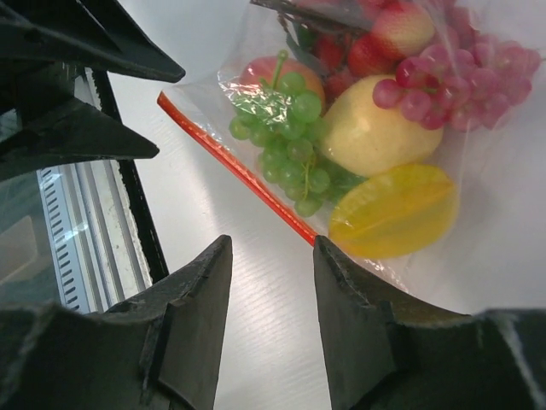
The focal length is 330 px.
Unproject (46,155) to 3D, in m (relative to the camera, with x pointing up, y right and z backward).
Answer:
(0.034, -0.158, -0.228)

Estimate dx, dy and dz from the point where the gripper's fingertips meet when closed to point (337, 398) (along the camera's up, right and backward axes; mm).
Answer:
(-39, 20, 54)

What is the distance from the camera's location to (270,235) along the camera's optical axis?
31.0 centimetres

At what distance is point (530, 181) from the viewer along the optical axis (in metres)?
0.242

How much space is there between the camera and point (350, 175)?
0.247m

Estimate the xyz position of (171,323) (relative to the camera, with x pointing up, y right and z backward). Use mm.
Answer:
(-22, -20, -62)

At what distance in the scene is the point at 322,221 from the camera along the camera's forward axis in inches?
10.09

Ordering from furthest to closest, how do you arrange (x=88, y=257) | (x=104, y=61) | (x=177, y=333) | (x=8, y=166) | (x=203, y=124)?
(x=88, y=257), (x=203, y=124), (x=8, y=166), (x=104, y=61), (x=177, y=333)

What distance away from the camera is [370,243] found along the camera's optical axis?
237mm

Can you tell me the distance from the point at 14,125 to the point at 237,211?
18.4 cm

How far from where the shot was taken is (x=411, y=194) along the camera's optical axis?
222mm

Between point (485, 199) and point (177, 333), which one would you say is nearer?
point (177, 333)

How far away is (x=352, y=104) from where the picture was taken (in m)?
0.228

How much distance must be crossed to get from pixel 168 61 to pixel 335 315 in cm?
18.8

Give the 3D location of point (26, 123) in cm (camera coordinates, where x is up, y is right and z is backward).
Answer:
(5.7, -17.5, -23.2)

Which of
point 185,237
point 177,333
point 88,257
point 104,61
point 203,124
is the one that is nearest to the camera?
point 177,333

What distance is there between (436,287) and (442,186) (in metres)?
0.082

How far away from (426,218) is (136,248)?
0.294 m

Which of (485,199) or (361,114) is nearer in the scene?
(361,114)

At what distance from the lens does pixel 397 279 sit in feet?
0.863

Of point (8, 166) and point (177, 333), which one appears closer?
point (177, 333)

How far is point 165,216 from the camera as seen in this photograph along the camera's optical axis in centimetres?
35.8

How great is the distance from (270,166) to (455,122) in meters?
0.126

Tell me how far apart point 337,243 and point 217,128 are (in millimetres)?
132

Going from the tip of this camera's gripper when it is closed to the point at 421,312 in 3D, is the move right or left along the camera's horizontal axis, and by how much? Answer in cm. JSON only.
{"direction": "right", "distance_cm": 3.2}

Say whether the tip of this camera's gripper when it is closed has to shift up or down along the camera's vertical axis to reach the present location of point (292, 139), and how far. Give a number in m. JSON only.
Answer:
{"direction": "up", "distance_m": 0.063}

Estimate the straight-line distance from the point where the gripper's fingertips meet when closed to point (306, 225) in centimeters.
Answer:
11.2
